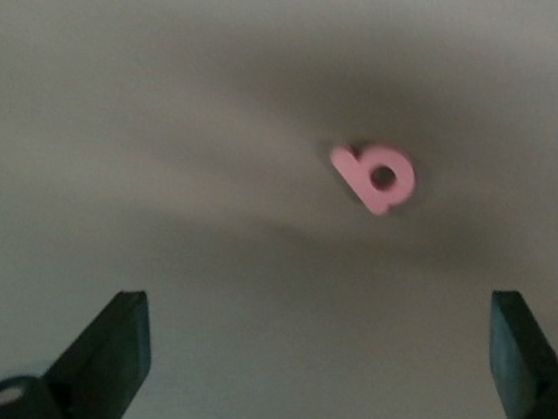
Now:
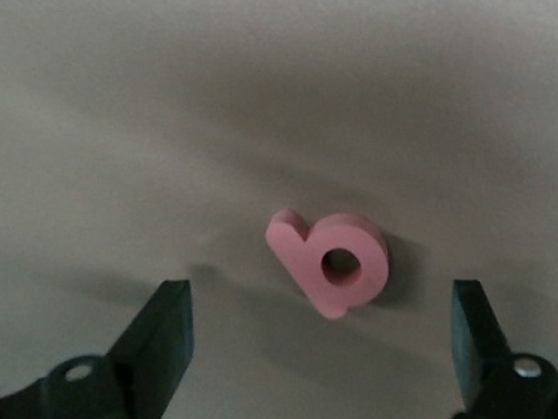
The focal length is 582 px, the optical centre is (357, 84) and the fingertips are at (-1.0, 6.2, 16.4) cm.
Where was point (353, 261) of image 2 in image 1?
[391, 174]
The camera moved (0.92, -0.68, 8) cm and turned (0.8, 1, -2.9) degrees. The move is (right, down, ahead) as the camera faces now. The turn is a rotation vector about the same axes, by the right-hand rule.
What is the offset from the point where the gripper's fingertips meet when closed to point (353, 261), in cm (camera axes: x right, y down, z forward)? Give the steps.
In image 1: (391, 174)
Lens distortion: small
Corrected for the turn = (391, 174) rotated by (-0.8, -1, 2.9) degrees = (376, 184)
Disparity in y = 184 − 261 = -77 px
Pixels from centre = 184 − 84 = 100 px
Depth = (focal length × move down − pixels from centre × move ahead) / disparity = (582 × (-0.68) − 100 × 8) / (-77) = (-395.76 − 800) / (-77) = -1195.76 / (-77) = 15.5 cm
Right of the camera = (x − centre x) × depth / focal length = (353 − 357) × 15.5 / 582 = -0.1 cm
Down from the camera = (y − centre y) × depth / focal length = (261 − 84) × 15.5 / 582 = 4.7 cm
Offset = (right, down, depth) − fingertips = (-0.1, 4.7, 15.5) − (-1.0, 6.2, 16.4) = (0.9, -1.5, -0.9) cm
Would the fingertips close on that exact spot? maybe
